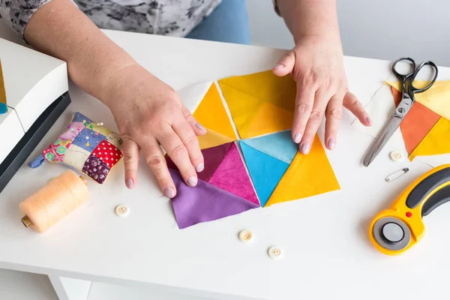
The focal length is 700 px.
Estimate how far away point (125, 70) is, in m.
1.040
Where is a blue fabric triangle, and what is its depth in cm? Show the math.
Position in the image: (263, 171)
Edge pixels: (241, 141), (271, 193)
Span in the image = √((271 - 241)² + (193 - 141)²) = 60 px
Actual span ≈ 8.5 cm
Depth = focal length · actual span / span in the image = 700 · 8.5 / 60 = 99.2 cm
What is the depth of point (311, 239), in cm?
93.5
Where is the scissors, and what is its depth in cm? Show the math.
Position in the image: (400, 106)
Edge pixels: (367, 166), (424, 61)
Span in the image = √((424 - 367)² + (166 - 61)²) = 119 px
Actual span ≈ 17.7 cm
Depth = focal length · actual span / span in the image = 700 · 17.7 / 119 = 104.1 cm
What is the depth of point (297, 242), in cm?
93.2
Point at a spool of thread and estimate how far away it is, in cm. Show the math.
Position in the image: (54, 201)
Edge pixels: (23, 223), (85, 179)
Span in the image = √((85 - 23)² + (223 - 179)²) = 76 px
Actual span ≈ 10.0 cm
Depth = focal length · actual span / span in the image = 700 · 10.0 / 76 = 92.1 cm
